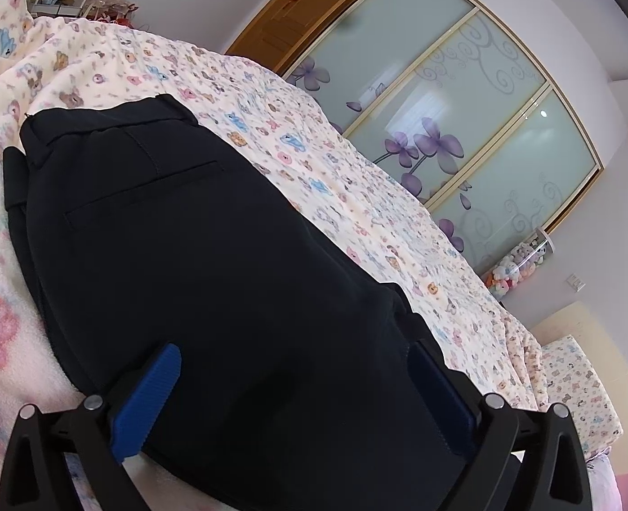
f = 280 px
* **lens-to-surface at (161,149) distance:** 16.0 centimeters
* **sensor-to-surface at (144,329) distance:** 9.7 centimeters
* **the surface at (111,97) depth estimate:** 20.5 centimeters
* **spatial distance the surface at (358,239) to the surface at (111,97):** 37.9 centimeters
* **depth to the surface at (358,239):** 40.4 centimeters
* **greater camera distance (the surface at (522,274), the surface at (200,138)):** The surface at (522,274)
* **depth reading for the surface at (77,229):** 9.2 centimeters
